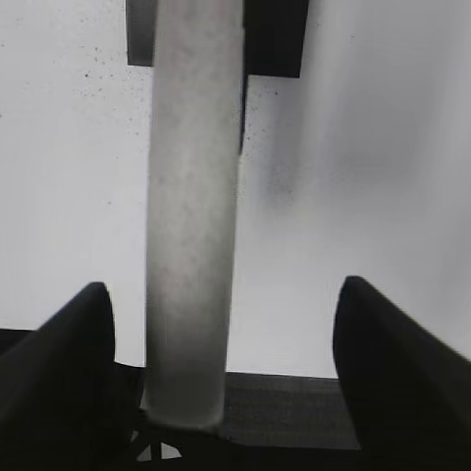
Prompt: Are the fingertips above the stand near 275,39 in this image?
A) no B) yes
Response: A)

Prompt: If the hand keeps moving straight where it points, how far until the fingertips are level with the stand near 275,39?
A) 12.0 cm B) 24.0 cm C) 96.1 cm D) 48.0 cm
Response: A)

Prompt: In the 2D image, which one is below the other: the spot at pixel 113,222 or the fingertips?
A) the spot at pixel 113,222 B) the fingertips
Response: B)

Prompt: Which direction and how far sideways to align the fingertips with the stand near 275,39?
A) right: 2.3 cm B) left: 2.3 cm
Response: A)

